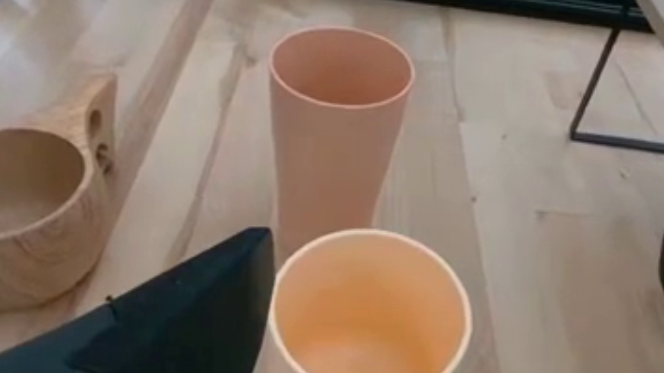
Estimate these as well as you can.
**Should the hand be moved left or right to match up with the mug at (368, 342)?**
left

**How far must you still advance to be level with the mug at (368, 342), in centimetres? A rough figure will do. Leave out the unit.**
17

